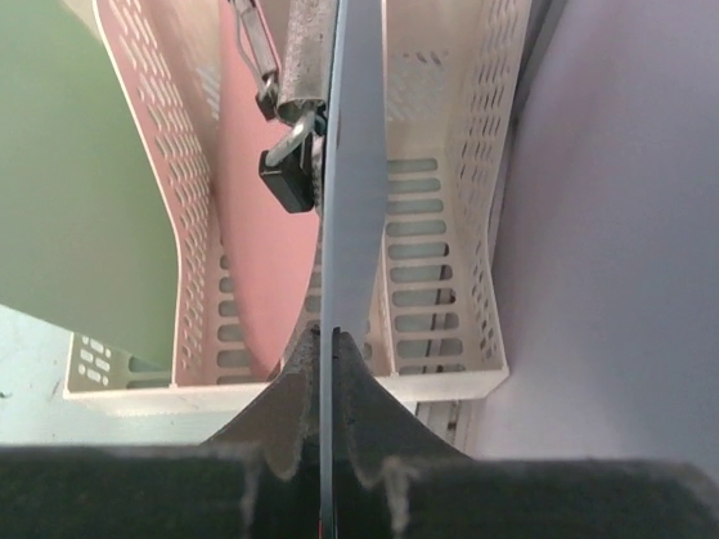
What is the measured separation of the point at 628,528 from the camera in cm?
3.1

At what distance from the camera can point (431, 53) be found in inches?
17.96

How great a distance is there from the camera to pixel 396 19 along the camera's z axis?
423mm

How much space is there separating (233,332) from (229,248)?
76 mm

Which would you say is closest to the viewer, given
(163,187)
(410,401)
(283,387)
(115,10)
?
(283,387)

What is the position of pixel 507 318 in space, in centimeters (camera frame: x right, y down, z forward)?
(11.4, 3.8, 43.7)

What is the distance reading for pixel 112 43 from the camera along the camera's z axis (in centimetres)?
31.4

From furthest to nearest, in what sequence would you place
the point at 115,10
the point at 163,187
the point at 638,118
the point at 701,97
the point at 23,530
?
the point at 163,187 → the point at 115,10 → the point at 638,118 → the point at 701,97 → the point at 23,530

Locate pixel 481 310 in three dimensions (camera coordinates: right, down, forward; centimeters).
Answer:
(9.9, 3.4, 45.8)

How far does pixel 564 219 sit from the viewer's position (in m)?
0.358

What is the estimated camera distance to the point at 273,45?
0.249 m

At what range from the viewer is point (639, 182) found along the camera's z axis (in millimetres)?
262

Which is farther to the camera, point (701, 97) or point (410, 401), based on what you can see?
point (410, 401)

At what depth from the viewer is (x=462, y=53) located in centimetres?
45.5

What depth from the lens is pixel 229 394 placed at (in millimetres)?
405

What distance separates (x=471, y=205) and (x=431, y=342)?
0.412ft

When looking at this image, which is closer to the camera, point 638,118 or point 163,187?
point 638,118

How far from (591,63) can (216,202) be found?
340 mm

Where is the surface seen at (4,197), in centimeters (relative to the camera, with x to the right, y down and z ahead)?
(-20.7, -4.2, 31.2)

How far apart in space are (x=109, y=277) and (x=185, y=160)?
0.386ft

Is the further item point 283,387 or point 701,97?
point 701,97

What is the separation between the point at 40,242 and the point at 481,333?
0.332 meters
